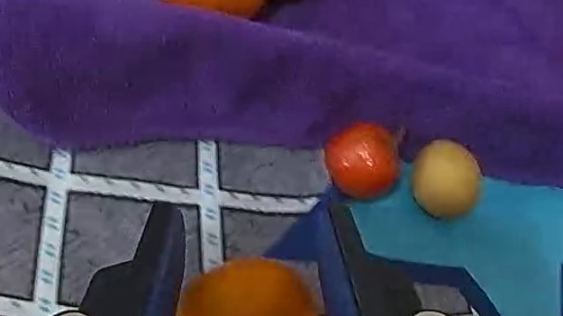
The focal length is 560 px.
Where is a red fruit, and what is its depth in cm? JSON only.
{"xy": [362, 160], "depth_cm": 15.9}
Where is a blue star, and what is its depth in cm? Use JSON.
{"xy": [495, 266], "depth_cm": 16.4}
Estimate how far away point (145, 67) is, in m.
0.144
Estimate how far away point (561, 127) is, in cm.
17.9
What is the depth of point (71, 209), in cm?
13.9
